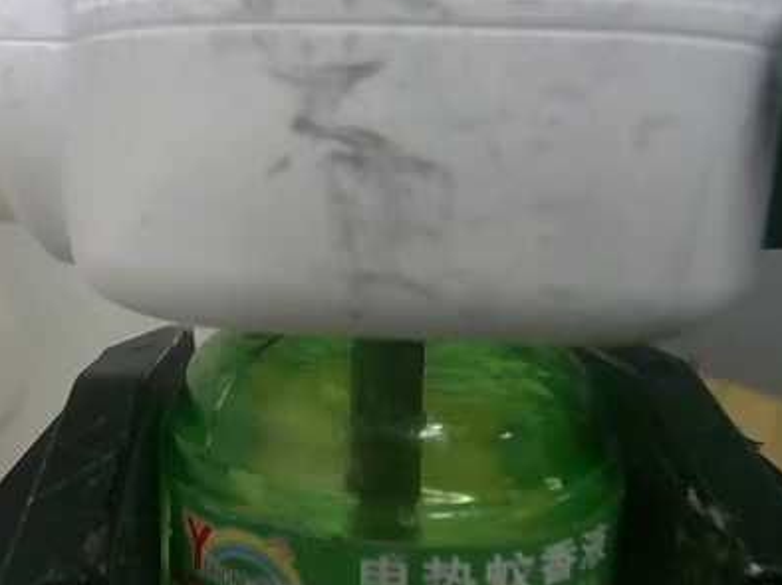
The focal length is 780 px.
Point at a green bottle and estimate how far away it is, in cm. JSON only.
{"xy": [336, 566], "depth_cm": 5.9}
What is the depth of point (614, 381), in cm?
7.4
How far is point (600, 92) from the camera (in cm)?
4.9
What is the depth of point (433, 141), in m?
0.05
